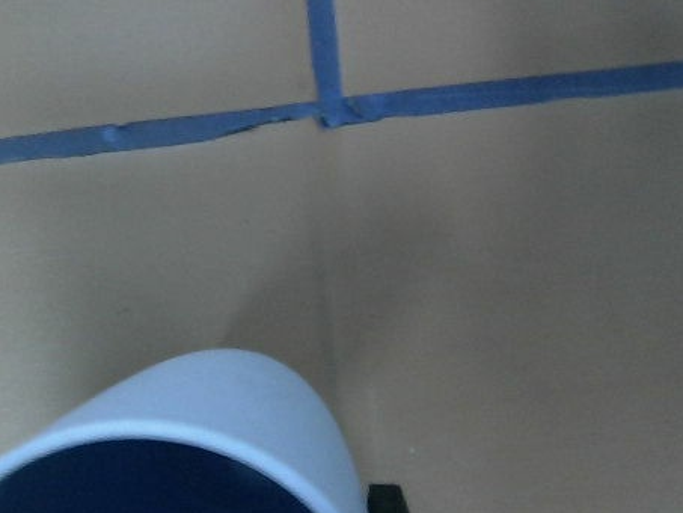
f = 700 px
please estimate depth for the point at (326,98)
I need it in centimeters. Roughly is fine. Just the number.

25

how far is it the point at (261,106) to the point at (581,504)
I need it in centimeters. Roughly is fine. Just the number.

18

Estimate the camera's range to the point at (671,294). I need it in centimeters. Roughly is fine. Just the number.

26

How far back from the lens is the point at (594,109), in centimeters? Roughly is fine. Just the number.

26

From the camera, how far is the point at (8,414), in centimeters? Roughly is fine. Just the number.

24

At what distance from the camera does the point at (633,151) appear, in centimeters? Roughly is fine. Just the number.

26

